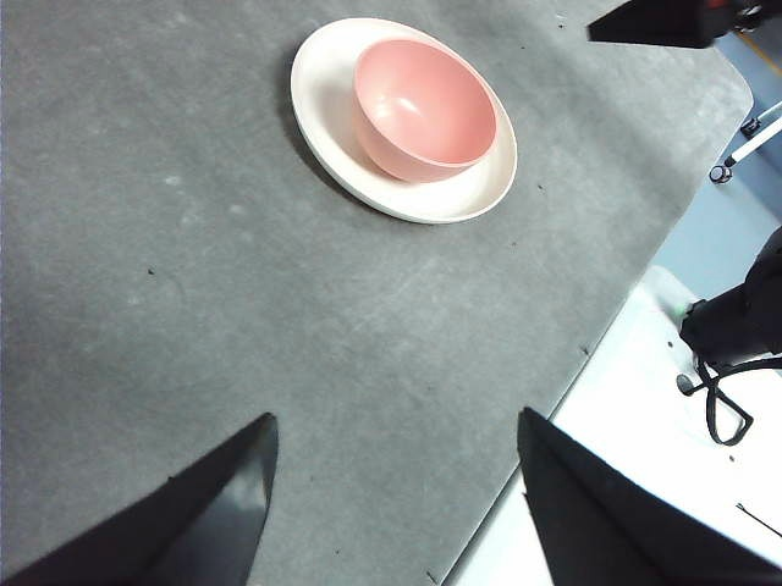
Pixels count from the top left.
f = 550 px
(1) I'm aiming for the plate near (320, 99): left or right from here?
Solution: For the plate near (320, 99), it's left.
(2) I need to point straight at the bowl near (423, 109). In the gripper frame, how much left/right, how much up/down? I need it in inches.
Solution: The alignment correction needed for the bowl near (423, 109) in gripper coordinates is 0.7 in right and 2.1 in up.
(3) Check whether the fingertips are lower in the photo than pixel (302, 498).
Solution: No.
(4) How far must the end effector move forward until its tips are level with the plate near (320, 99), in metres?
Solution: Looks like 0.372 m.
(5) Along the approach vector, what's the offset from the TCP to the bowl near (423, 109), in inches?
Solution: It's 15.7 in.
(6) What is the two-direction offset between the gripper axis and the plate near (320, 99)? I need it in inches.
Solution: It's 2.6 in left and 2.4 in up in the gripper's frame.
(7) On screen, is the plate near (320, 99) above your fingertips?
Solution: Yes.
